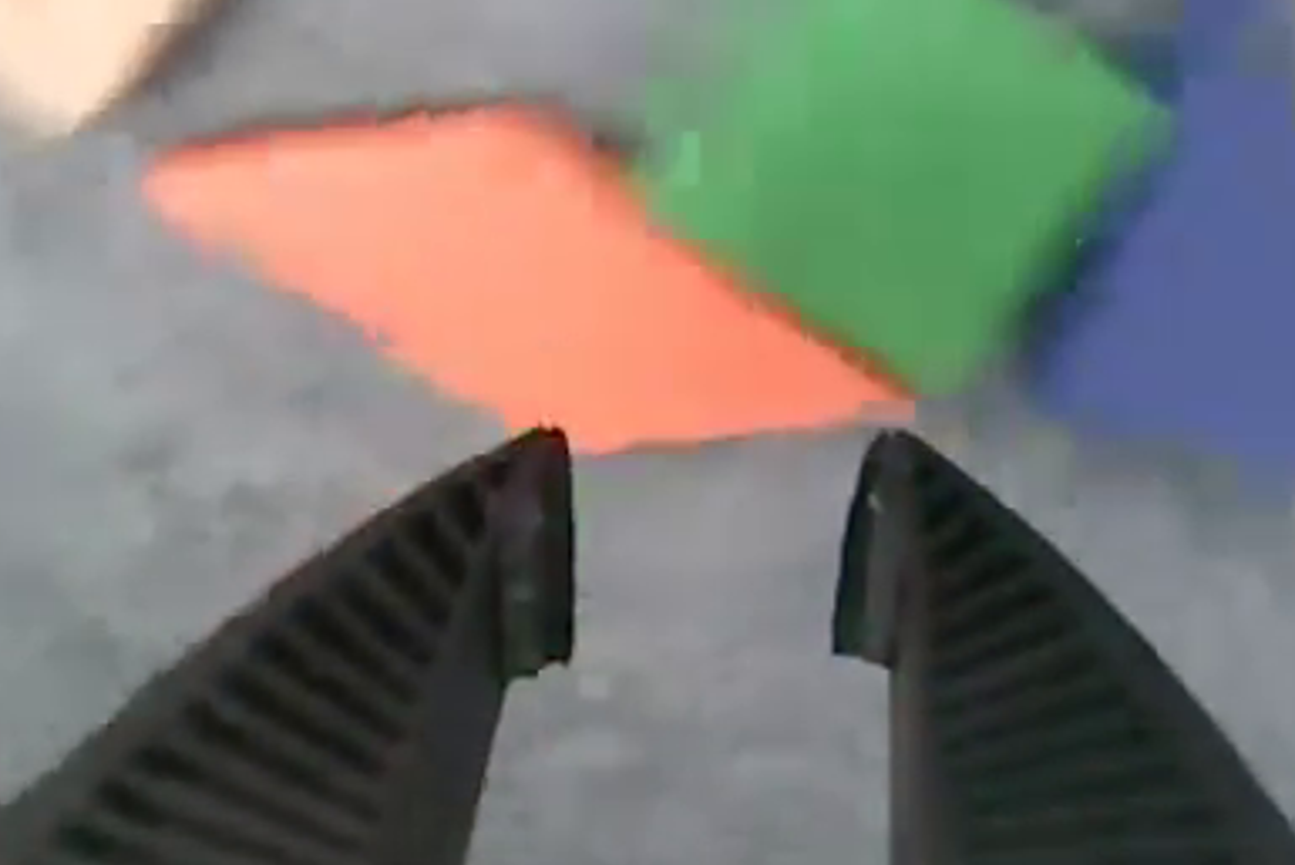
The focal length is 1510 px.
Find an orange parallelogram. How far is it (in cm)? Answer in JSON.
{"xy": [479, 237], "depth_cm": 14.4}
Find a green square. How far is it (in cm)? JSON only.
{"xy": [903, 146], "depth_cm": 13.8}
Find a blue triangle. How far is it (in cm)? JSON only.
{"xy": [1226, 324], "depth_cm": 14.4}
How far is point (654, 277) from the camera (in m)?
0.145
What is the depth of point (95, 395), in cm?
15.7
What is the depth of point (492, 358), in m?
0.150
